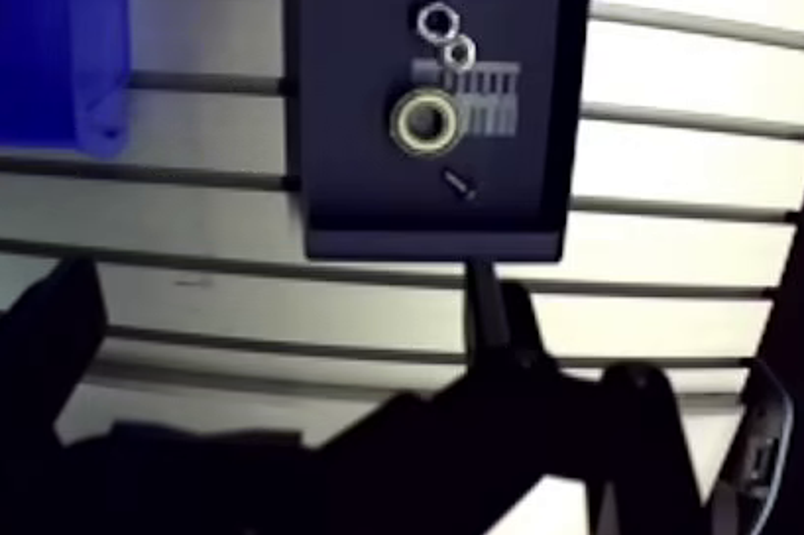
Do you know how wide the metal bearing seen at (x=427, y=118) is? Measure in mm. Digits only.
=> 32
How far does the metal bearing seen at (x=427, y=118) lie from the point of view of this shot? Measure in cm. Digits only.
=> 35.6
